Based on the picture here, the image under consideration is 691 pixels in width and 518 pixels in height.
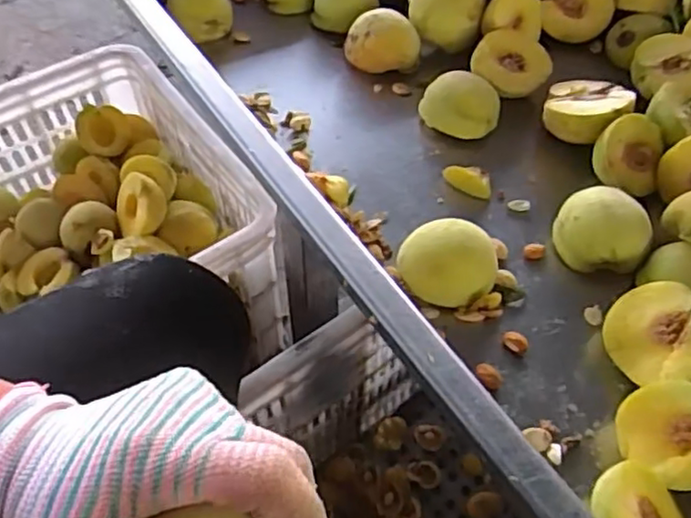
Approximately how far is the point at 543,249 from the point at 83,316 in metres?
0.311

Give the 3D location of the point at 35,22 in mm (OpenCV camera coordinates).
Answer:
(-602, -459, 1282)

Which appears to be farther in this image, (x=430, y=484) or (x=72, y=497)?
(x=430, y=484)

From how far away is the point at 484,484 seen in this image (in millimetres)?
730

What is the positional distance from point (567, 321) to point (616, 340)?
35 mm

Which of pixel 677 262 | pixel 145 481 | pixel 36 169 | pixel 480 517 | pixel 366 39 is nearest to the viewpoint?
pixel 145 481

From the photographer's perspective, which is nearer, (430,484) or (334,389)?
(334,389)

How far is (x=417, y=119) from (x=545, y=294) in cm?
18.2

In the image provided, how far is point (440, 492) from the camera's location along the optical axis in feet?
2.415

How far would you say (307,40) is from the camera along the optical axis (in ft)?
1.967

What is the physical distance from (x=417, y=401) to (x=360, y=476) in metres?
0.115

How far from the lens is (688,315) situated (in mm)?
389

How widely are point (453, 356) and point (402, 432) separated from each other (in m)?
0.445

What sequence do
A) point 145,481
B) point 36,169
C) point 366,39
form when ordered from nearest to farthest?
point 145,481
point 366,39
point 36,169

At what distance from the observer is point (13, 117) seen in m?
0.769

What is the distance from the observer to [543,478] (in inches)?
12.11

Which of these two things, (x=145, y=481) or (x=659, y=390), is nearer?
(x=145, y=481)

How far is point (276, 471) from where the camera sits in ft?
0.711

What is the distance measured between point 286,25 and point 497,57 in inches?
7.96

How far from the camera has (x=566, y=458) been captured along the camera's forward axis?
36.7 centimetres

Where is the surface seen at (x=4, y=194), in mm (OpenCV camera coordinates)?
(-401, -76, 777)

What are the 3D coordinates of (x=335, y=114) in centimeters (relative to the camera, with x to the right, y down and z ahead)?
(-0.8, -11.8, 54.1)

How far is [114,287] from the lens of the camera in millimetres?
434
